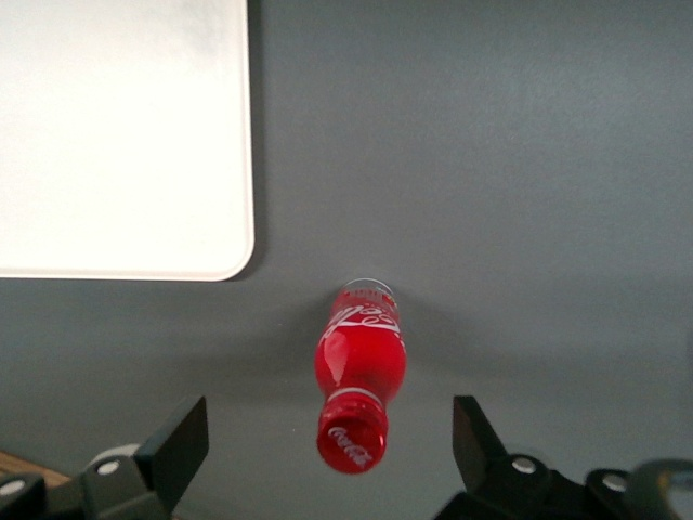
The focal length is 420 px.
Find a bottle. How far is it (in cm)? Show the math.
Pixel: (360, 354)
Edges: (316, 375), (403, 375)
Apparent span = 403 - 316 = 87 px
Actual span: about 4.5 cm
Distance from the camera = focal length * actual span / apparent span = 420 * 4.5 / 87 = 21.7 cm
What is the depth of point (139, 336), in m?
0.352
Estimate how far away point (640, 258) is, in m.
0.326
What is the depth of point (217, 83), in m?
0.315
